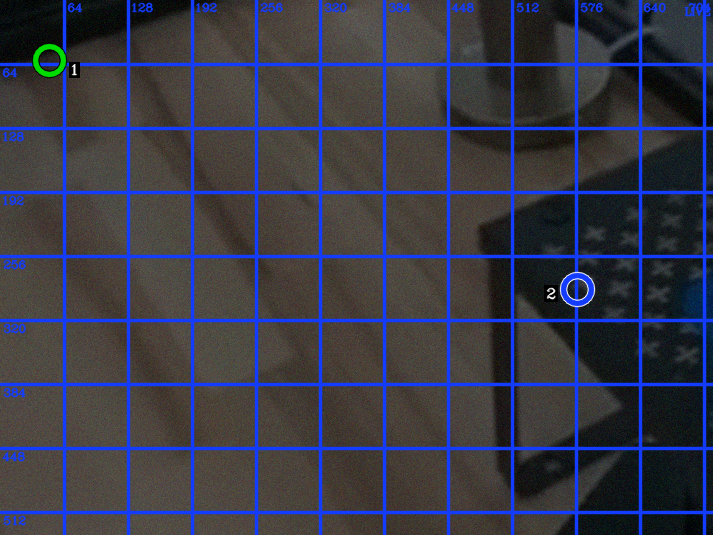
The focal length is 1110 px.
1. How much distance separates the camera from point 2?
0.32 m.
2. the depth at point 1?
0.72 m.
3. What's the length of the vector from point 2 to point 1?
0.48 m.
